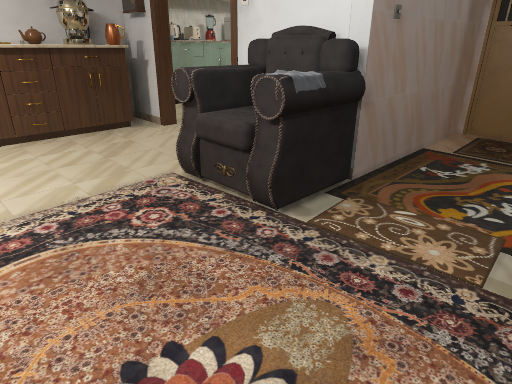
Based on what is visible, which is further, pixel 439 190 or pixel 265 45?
pixel 265 45

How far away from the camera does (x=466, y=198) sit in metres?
2.16

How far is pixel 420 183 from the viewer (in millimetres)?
2383

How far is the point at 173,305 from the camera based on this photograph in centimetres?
125.2

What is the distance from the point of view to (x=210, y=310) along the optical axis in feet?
4.04

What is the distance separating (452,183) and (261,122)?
1410 millimetres

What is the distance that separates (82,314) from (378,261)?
3.758 ft

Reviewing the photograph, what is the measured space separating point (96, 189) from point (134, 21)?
2.44 m

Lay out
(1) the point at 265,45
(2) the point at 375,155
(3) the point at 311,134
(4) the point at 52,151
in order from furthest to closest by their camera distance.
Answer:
(4) the point at 52,151, (2) the point at 375,155, (1) the point at 265,45, (3) the point at 311,134

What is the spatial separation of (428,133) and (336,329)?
102.52 inches

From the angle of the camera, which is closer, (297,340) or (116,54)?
(297,340)

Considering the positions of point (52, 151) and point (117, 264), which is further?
point (52, 151)

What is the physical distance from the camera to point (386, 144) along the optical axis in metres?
2.66

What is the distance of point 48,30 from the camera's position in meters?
3.52

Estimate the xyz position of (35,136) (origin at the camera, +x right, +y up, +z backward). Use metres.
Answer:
(-2.011, 0.506, -3.291)

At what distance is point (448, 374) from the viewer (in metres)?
1.00

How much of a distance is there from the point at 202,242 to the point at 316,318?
2.167ft

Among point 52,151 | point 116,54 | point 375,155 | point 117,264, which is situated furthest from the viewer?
point 116,54

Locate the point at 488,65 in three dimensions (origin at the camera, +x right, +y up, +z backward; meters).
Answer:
(2.212, 1.204, -3.434)

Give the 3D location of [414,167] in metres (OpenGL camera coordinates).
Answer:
(1.183, 0.183, -2.693)

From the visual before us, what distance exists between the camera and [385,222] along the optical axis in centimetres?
184.7

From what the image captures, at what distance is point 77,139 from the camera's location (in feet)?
11.07

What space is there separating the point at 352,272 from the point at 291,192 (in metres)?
0.64
